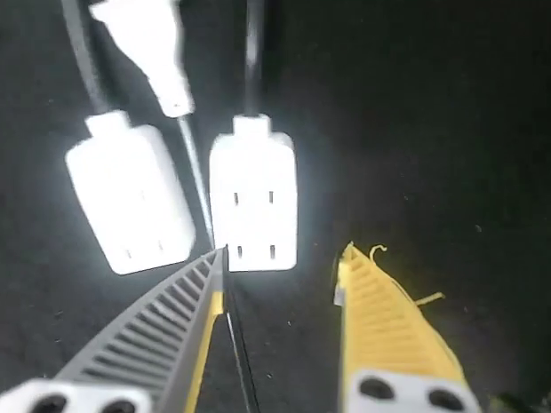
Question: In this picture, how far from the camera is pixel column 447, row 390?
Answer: Roughly 7.5 centimetres.

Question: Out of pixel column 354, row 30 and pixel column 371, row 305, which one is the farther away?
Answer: Pixel column 354, row 30 is the farther one.

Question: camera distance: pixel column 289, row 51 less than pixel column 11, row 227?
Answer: Yes.

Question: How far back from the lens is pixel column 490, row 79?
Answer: I'd estimate 14.1 centimetres.

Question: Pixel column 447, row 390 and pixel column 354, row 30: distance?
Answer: Just about 10.9 centimetres.

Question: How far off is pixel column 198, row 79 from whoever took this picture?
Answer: It's roughly 13.8 centimetres from the lens.

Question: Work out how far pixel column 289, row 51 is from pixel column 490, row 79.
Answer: Somewhere around 7.0 centimetres.

